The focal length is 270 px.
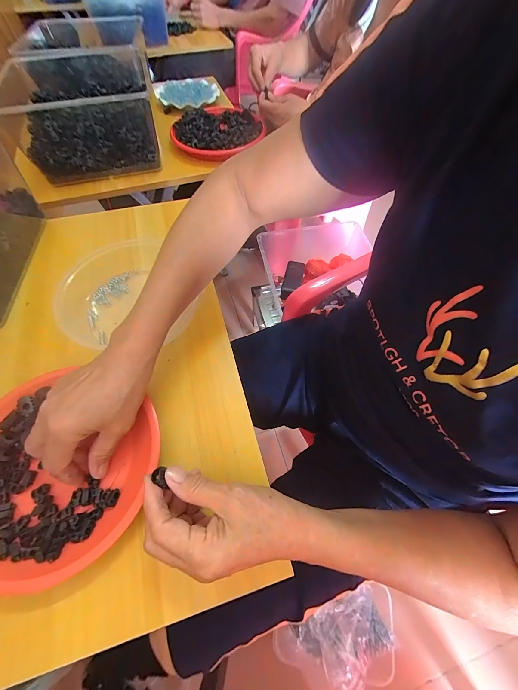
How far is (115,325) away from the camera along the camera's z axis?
1.214ft

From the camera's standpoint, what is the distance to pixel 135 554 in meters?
0.252

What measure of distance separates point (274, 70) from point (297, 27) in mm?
830

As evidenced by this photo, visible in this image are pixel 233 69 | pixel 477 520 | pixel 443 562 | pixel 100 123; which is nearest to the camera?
pixel 443 562

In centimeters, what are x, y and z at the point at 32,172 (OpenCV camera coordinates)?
(-47.6, -36.3, 56.0)

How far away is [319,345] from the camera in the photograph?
1.486ft

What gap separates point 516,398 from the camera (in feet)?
0.558

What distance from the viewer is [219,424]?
0.315 metres

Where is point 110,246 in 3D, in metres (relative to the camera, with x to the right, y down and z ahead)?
(-0.215, -0.143, 0.386)

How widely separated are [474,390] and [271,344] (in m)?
0.330

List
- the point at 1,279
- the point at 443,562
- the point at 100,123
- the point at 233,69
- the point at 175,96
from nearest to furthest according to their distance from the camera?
the point at 443,562, the point at 1,279, the point at 100,123, the point at 175,96, the point at 233,69

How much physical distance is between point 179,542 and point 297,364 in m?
0.318

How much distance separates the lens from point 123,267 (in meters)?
0.410

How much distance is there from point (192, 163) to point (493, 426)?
0.740 meters

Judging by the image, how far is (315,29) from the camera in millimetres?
687

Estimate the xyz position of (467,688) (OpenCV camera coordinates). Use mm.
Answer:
(448, 741, 573)

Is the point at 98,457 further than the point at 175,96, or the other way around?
the point at 175,96

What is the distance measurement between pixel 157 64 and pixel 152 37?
0.126m

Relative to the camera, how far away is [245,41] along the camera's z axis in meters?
1.088

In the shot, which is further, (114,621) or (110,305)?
(110,305)

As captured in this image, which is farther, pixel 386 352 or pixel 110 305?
pixel 110 305

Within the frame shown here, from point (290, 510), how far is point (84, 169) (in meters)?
0.773

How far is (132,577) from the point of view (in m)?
0.243
